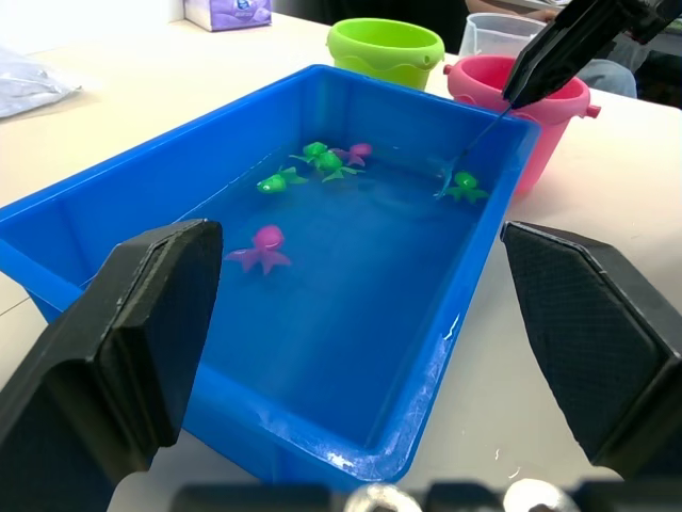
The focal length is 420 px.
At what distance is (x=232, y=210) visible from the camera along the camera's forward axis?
0.941 ft

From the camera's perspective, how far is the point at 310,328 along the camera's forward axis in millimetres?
220

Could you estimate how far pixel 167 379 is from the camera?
6.5cm

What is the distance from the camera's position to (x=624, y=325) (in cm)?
6.0

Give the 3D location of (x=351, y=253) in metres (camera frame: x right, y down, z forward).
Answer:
(0.007, 0.000, 0.267)

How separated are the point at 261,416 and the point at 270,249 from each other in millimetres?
149

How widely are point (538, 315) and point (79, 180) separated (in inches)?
8.02

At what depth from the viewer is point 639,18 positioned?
9.37 inches

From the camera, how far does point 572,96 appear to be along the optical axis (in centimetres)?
32.0

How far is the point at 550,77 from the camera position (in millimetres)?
268

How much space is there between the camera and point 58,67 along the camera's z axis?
509 mm

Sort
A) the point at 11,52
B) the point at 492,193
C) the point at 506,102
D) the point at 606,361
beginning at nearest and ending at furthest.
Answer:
the point at 606,361, the point at 492,193, the point at 506,102, the point at 11,52

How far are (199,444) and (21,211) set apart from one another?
12.3 cm

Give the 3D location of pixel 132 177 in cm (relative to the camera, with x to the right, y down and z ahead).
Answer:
(-11.0, -4.0, 22.0)

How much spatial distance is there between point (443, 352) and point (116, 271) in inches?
4.31

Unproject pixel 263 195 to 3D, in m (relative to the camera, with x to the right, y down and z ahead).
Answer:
(-0.056, -0.042, 0.308)

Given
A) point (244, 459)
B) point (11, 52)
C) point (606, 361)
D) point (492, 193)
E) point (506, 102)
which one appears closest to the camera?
point (606, 361)

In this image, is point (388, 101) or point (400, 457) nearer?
point (400, 457)

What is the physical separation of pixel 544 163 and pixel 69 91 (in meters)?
0.478

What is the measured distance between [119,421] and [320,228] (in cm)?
23.1

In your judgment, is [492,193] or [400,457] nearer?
[400,457]

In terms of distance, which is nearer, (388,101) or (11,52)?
(388,101)

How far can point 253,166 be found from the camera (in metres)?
0.313
